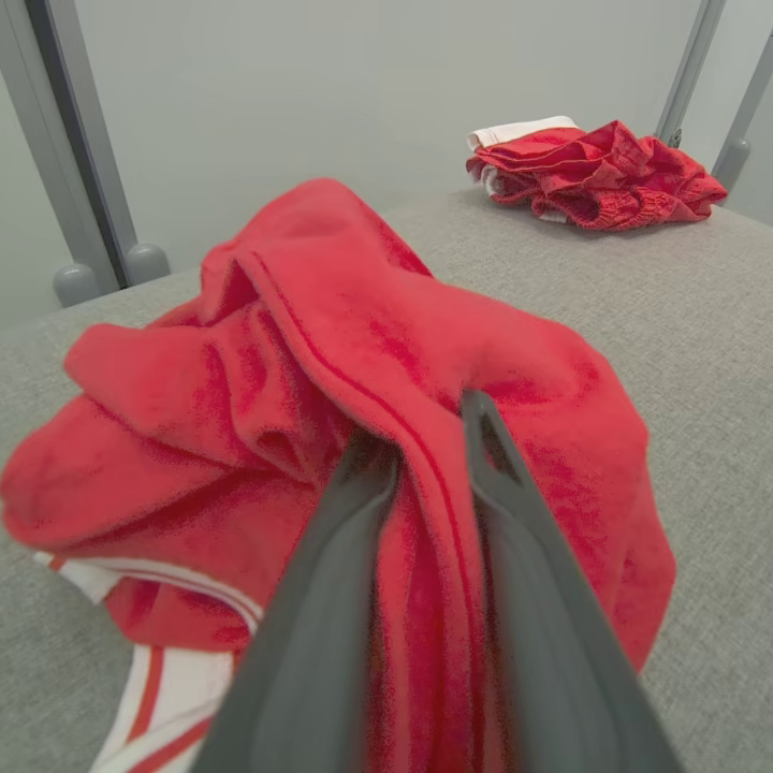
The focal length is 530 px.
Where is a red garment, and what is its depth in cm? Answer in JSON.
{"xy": [606, 178], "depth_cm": 33.4}
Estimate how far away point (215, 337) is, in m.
0.105
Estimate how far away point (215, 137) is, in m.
0.523
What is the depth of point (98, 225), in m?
0.506
